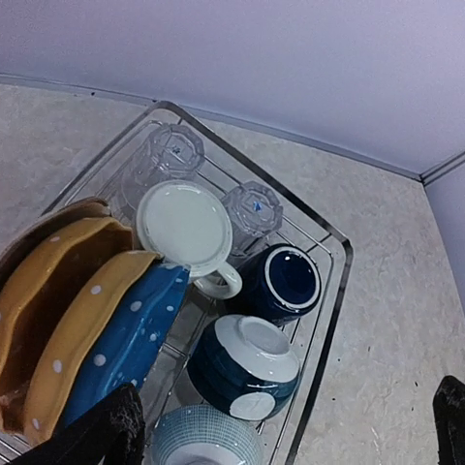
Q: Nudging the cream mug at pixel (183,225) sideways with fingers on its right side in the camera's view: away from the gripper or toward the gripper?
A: Away from the gripper
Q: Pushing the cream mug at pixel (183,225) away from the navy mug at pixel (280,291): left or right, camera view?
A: Left
